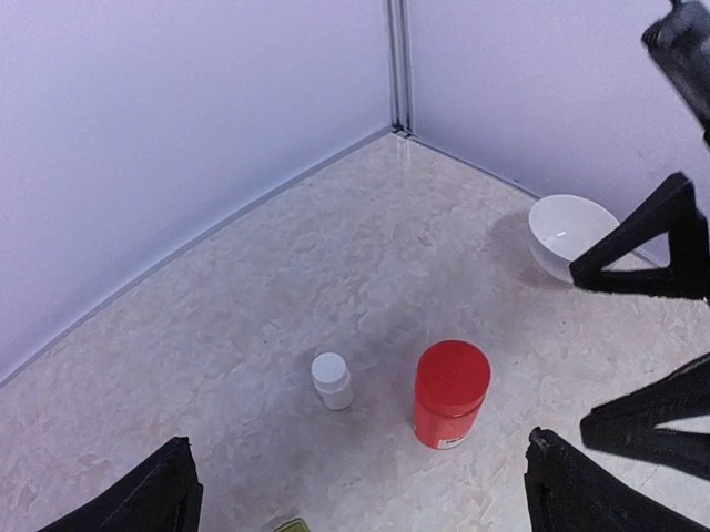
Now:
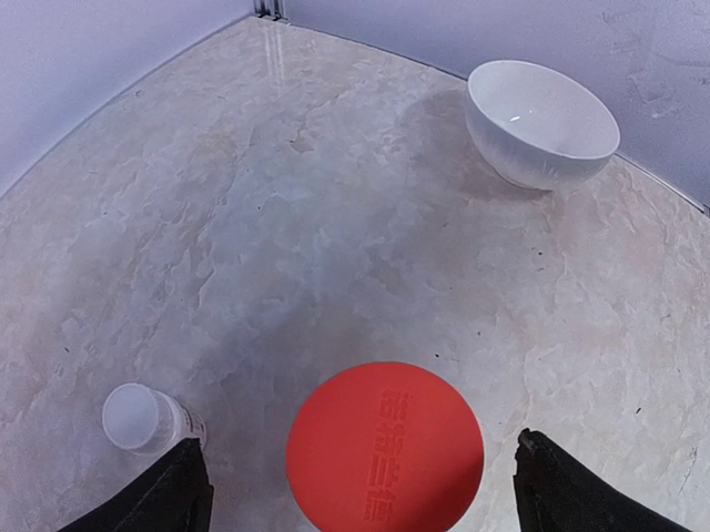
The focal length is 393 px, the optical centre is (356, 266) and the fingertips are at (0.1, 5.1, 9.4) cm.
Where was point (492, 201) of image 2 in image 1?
[539, 288]
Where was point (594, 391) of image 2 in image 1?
[583, 407]
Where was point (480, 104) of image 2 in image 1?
[535, 228]
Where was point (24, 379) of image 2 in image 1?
[228, 355]
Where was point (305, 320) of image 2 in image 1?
[419, 344]
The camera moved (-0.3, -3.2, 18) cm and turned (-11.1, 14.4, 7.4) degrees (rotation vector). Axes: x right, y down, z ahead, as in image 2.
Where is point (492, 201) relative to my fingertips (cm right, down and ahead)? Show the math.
Match in image 1: (539, 288)
Lens distortion: too large to triangulate
Estimated depth ≈ 27.3 cm
Right of the camera ≈ 9.9 cm
Down from the camera ≈ -4.8 cm
Offset = (right, down, depth) − fingertips = (9.9, -4.8, 27.3) − (0.1, 5.1, 9.4) = (9.8, -9.9, 17.9) cm
If I closed now, would that point be between the fingertips? no
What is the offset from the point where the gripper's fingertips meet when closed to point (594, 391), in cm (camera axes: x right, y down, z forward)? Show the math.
Match in image 1: (583, 407)
Lens distortion: too large to triangulate
Estimated depth ≈ 19.9 cm
Right of the camera ≈ 14.4 cm
Down from the camera ≈ 7.6 cm
Offset = (right, down, depth) − fingertips = (14.4, 7.6, 19.9) − (0.1, 5.1, 9.4) = (14.3, 2.5, 10.5) cm
If I closed now, would that point be between the fingertips? no
